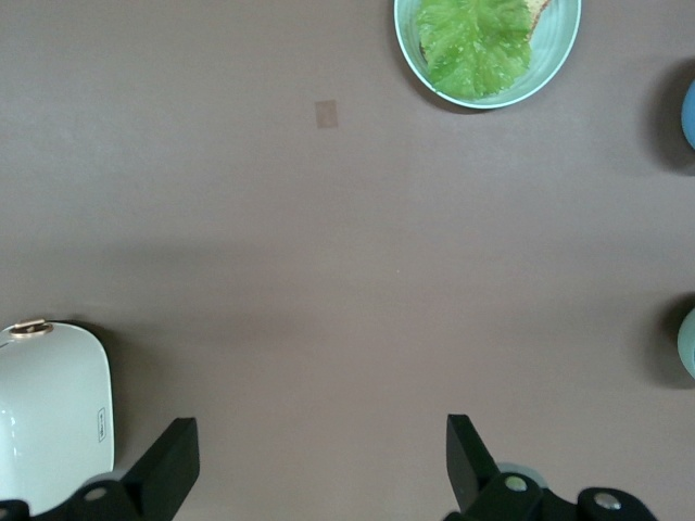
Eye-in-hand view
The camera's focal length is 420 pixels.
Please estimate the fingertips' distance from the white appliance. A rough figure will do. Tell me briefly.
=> roughly 39 cm
